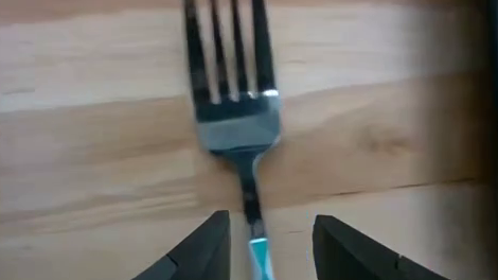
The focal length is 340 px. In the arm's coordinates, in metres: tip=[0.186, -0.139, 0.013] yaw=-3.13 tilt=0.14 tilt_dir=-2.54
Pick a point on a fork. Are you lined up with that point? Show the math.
Fork: pixel (236, 111)
Going straight down, the gripper lands at: (265, 208)
Error right in the image ≈ -0.010 m
Error up in the image ≈ 0.035 m
Image right, in the arm's axes = (cos(yaw), sin(yaw)) = (cos(-3.13), sin(-3.13)) = (-1.000, -0.012)
Image up, in the arm's axes = (-sin(yaw), cos(yaw)) = (0.012, -1.000)
Move = error right * image right + error up * image up = -0.010 * (-1.000, -0.012) + 0.035 * (0.012, -1.000) = (0.010, -0.035) m
Target = tip + move = (0.186, -0.139) + (0.010, -0.035) = (0.196, -0.174) m
Length of the move = sqrt(0.010^2 + (-0.035)^2) = 0.036 m
Lined up (within 0.02 m)? 0.036 >= 0.02, so no
